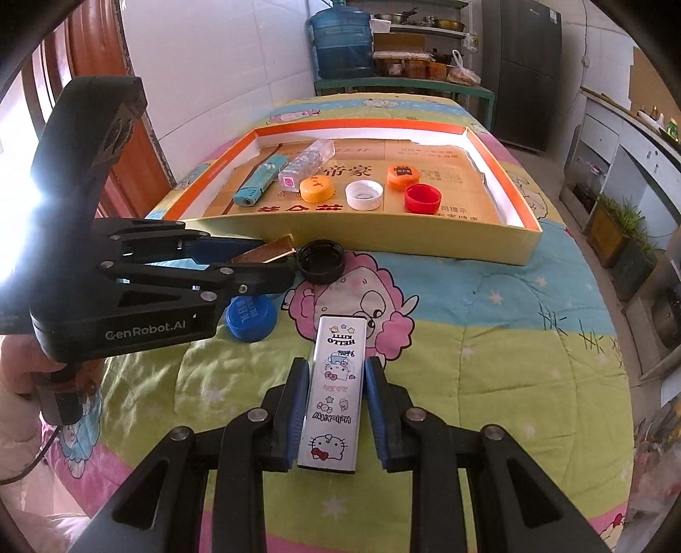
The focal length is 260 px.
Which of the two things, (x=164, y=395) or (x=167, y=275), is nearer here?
(x=167, y=275)

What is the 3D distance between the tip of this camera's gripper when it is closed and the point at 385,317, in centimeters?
3.9

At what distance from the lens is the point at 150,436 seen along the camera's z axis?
0.109 meters

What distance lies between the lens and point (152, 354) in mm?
143

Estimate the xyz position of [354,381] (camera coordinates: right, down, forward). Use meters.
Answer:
(0.007, 0.038, 0.113)

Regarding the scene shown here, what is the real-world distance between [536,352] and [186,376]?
0.207 m

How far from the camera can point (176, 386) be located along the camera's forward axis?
0.129 m

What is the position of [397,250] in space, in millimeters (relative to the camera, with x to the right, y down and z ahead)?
(39, -31, 169)

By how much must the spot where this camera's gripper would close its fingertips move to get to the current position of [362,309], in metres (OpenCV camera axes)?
(0.013, -0.030, 0.019)

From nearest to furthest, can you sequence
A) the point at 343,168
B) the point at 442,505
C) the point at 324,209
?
1. the point at 442,505
2. the point at 324,209
3. the point at 343,168

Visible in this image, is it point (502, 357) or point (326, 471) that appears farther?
point (502, 357)

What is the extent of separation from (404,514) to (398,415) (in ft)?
0.184

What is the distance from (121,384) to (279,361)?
12.4 centimetres

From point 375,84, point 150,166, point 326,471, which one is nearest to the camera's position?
point 326,471

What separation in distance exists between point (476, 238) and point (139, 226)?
21.7 cm

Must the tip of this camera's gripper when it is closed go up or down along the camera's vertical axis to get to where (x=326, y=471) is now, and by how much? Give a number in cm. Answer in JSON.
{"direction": "down", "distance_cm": 3.6}

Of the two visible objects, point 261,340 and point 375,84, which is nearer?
point 261,340

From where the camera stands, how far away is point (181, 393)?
0.125 metres

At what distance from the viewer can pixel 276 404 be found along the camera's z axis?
0.280 feet

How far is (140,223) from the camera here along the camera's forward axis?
0.134 metres

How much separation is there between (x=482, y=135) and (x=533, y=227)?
318mm

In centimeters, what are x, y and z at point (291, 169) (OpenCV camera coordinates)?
(-4.3, -11.8, 21.7)

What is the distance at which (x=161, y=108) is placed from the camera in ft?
0.789

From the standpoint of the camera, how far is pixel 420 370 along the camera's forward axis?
12.3 cm

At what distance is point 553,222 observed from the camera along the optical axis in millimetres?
184

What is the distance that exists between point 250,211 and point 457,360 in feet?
0.672

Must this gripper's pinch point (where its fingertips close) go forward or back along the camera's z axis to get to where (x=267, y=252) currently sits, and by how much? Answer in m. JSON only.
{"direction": "forward", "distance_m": 0.032}
